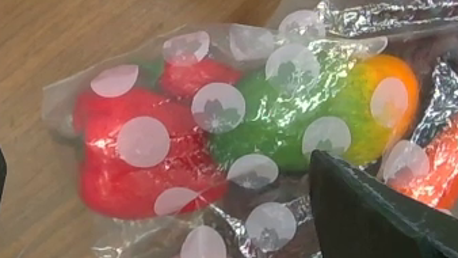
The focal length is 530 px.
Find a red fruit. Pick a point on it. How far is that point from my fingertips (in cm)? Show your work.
Where the fingertips would meet: at (154, 159), depth ~ 14.8 cm
Red fruit: at (182, 80), depth ~ 26.4 cm
Ahead = object depth - fingertip depth = 26.4 - 14.8 = 11.6 cm
Right of the fingertips ~ 0.8 cm
Down from the fingertips ~ -2.0 cm
Straight-line distance = sqrt(ahead**2 + right**2 + down**2) = sqrt(11.6**2 + 0.8**2 + (-2.0)**2) = 11.8 cm
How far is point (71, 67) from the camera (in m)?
0.338
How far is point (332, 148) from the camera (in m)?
0.260
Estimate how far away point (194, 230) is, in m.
0.276
